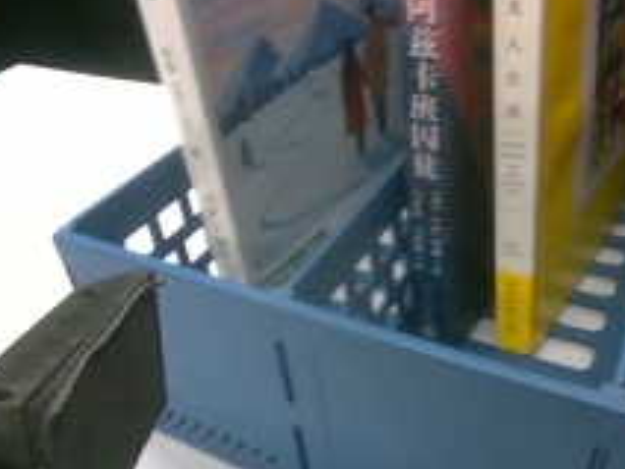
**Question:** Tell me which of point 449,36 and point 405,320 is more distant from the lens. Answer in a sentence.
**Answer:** Point 405,320 is farther.

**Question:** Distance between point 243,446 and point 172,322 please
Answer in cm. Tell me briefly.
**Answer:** approx 5.5 centimetres

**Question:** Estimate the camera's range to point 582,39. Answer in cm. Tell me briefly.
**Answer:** Around 21.1 centimetres.

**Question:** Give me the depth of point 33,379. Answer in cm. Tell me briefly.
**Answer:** Maybe 6.8 centimetres.

